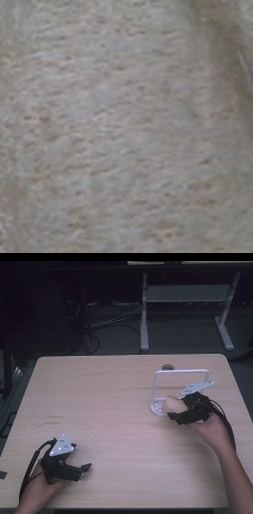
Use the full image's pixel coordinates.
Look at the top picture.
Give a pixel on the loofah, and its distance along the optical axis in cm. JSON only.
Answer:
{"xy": [139, 231], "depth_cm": 7.2}

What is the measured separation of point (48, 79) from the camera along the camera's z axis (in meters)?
0.085

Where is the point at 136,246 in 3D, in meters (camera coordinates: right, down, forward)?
(0.001, 0.015, 0.071)

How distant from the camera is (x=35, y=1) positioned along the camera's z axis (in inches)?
3.68

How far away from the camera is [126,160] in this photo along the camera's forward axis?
77mm

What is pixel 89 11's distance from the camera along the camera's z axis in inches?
3.58

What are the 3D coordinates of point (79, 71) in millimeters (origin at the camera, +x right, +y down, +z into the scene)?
(-7, -8, 85)

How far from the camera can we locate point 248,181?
78 millimetres

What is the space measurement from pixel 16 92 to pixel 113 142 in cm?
1.8

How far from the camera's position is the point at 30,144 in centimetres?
8.1

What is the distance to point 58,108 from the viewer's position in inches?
3.24

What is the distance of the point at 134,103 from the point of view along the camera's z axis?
0.267ft
